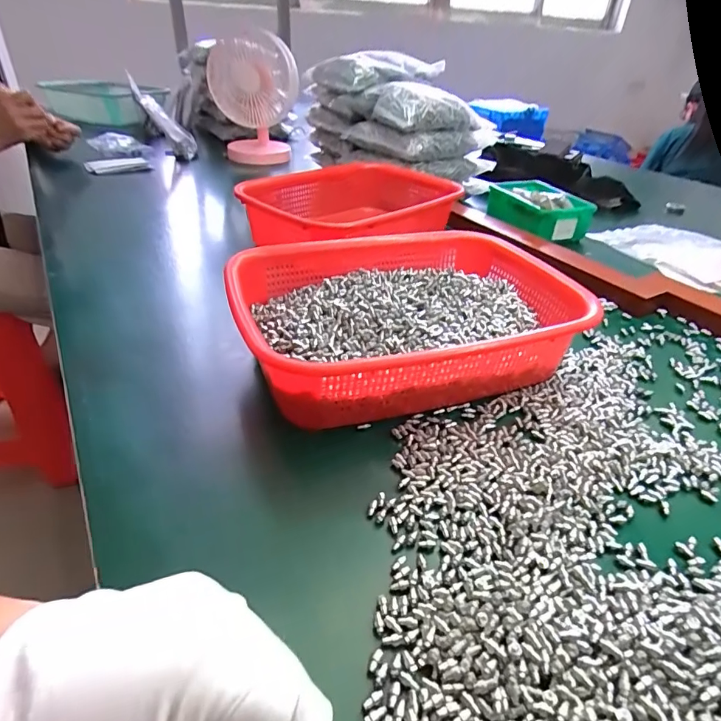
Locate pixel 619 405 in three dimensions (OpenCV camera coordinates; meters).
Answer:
(0.211, 0.036, 0.380)

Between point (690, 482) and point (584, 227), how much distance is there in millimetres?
476

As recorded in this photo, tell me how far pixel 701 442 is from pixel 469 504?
0.198 m

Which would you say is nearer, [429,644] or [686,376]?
[429,644]

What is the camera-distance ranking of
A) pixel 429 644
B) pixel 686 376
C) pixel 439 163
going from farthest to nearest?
pixel 439 163 > pixel 686 376 > pixel 429 644

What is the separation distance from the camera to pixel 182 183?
1022mm

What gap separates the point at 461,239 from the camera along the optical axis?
19.46 inches

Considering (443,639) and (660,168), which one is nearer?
(443,639)

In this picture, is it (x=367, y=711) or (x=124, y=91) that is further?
(x=124, y=91)

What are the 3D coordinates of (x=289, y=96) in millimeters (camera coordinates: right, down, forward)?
(-171, -633, 1119)

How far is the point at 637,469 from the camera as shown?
322mm

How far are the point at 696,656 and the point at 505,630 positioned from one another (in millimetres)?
88

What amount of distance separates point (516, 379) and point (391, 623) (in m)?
0.218

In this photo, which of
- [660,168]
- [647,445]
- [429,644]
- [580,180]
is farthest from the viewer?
[660,168]

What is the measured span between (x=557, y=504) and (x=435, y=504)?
0.075 metres

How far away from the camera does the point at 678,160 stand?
2.327 metres

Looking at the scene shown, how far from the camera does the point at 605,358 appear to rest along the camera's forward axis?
1.441 feet

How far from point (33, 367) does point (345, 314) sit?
3.411ft

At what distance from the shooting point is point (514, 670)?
8.26 inches

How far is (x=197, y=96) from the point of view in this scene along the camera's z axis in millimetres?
1139

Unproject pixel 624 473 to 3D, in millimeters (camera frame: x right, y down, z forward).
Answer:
(180, 77, 318)

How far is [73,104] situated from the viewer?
1179 millimetres

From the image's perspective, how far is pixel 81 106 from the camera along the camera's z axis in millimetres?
1171
